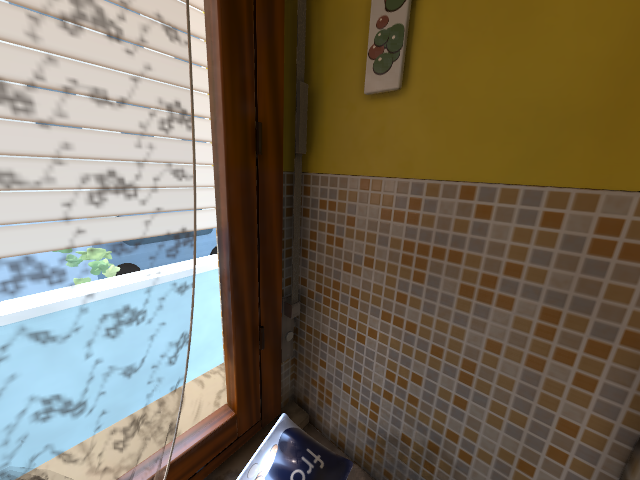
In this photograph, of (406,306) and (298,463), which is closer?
(298,463)

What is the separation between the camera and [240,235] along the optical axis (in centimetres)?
52.8

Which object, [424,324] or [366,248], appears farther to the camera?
[366,248]

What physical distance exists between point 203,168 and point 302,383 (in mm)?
653

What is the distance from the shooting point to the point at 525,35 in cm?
33.2

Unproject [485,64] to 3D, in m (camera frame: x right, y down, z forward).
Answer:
(0.233, -0.247, 0.363)

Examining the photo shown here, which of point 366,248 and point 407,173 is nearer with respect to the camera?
point 407,173

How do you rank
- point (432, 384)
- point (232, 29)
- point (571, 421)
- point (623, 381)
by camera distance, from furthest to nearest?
point (432, 384) → point (232, 29) → point (571, 421) → point (623, 381)

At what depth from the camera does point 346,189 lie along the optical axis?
0.550 m

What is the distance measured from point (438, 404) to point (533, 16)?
62.2 cm

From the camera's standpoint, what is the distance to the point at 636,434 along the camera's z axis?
0.328 metres

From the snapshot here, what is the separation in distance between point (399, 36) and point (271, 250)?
1.526ft

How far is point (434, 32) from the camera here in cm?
39.7

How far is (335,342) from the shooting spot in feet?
2.126

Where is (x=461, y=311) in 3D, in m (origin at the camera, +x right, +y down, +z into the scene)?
(0.241, 0.122, 0.440)

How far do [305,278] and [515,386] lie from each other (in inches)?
18.08

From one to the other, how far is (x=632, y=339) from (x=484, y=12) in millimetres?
463

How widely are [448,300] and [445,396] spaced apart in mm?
191

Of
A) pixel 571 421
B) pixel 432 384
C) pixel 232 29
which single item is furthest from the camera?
pixel 432 384

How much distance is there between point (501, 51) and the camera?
350 mm

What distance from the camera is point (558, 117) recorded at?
32.5cm

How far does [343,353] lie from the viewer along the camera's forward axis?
0.636 meters

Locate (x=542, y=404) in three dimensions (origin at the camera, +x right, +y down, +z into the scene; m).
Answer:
(0.334, 0.247, 0.387)
